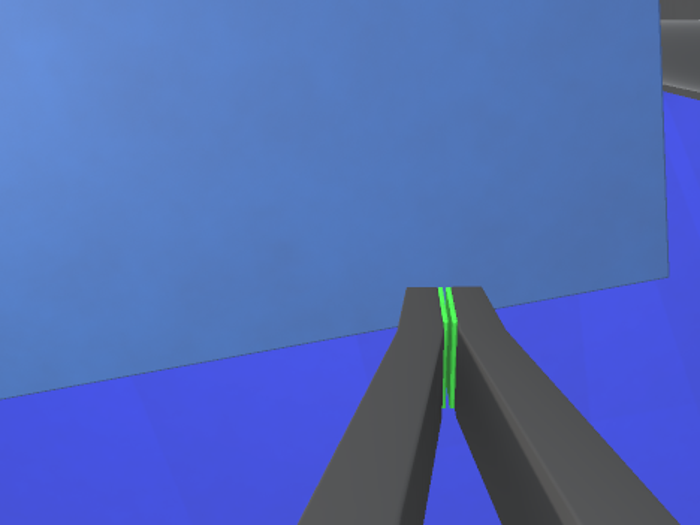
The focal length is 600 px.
Query: Which way should I jog the tool to line it up with the point at (175, 286), left or right? Tell me briefly.
Result: For the point at (175, 286), it's left.
Query: How far does the hand need to go straight ahead to be even with the point at (105, 272)? Tell me briefly.
Result: About 29.0 cm, forward only.
Query: Camera distance of the point at (38, 272)? Tell me briefly.
Result: It's 43.7 cm away.
Query: After going 10 cm forward, am I still short of the point at (175, 286)?
Result: yes
